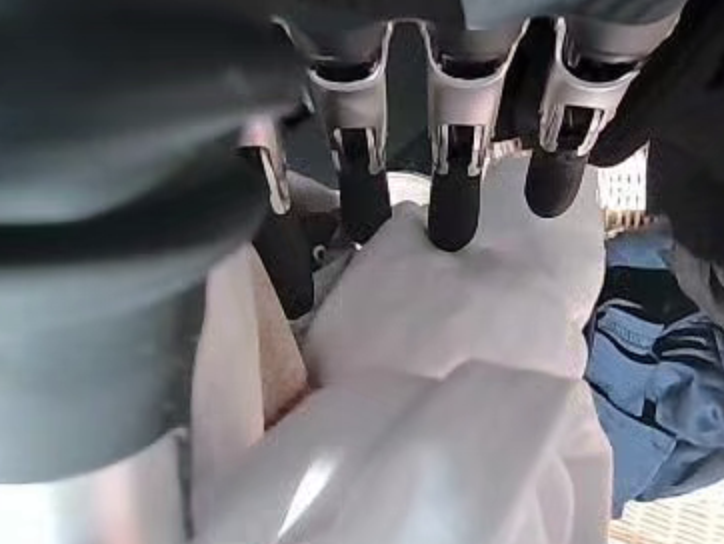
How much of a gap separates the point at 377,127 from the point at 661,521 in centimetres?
49.2

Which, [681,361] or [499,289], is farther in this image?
[681,361]

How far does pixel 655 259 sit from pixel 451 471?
1.000 ft

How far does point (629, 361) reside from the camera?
370 millimetres

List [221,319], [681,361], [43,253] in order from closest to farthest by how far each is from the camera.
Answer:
[43,253]
[221,319]
[681,361]

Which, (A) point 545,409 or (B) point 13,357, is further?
(A) point 545,409

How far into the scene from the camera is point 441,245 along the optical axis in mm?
153

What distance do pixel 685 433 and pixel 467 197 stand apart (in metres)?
0.289

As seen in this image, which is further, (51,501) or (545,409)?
(545,409)

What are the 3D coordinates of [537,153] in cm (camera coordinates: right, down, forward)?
(3.9, -2.6, 14.5)

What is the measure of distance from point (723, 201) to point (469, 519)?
10.15 inches

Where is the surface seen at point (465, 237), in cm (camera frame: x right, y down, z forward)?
(2.4, -0.8, 15.2)

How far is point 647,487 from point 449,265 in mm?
333

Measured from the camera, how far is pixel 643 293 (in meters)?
0.366

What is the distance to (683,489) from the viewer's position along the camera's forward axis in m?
0.391

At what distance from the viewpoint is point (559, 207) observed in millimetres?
155

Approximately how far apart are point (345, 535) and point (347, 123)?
86 mm

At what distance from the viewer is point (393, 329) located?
0.133m

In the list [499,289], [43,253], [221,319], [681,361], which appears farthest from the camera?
[681,361]

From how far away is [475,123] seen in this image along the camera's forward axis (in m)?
0.136

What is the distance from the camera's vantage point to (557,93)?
125mm

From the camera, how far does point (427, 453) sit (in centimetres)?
10.1

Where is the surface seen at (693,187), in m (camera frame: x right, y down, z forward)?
(0.156, -0.039, 0.306)
